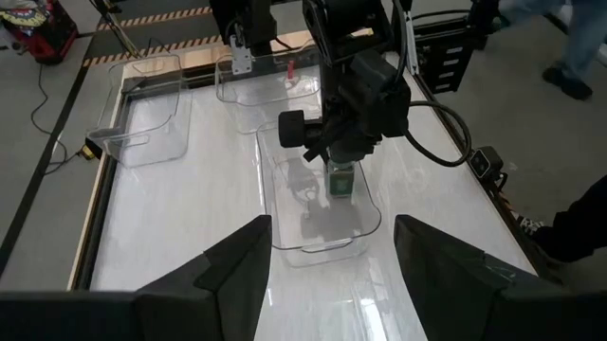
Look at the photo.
**camera distance: the spot at pixel 258,267 less than the spot at pixel 299,68? Answer yes or no.**
Yes

**Is the spot at pixel 402,80 less than 20 cm from the camera? Answer yes or no.**
No

**Can you tell how far the spot at pixel 90,28 is from the camera? Reply in plain English.**
The distance between the camera and the spot at pixel 90,28 comes out to 287.5 cm.

**What's the depth of the spot at pixel 535,74 in this frame? Reply in plain English.**
The camera depth at the spot at pixel 535,74 is 200.2 cm.

